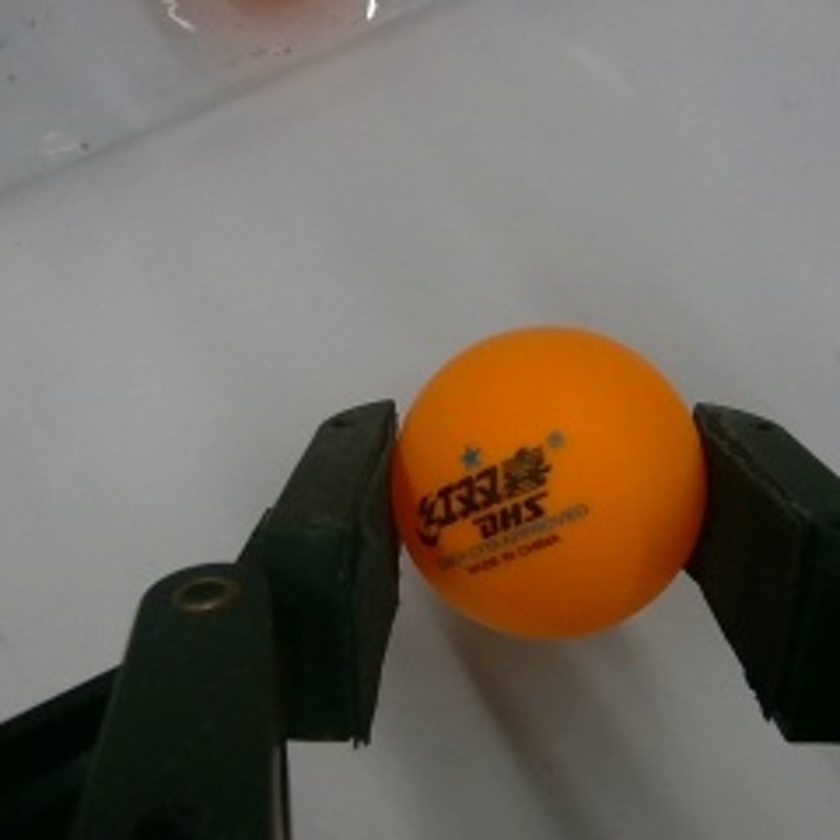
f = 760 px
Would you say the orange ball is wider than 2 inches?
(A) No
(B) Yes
A
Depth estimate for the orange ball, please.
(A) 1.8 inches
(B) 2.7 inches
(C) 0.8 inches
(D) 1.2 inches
B
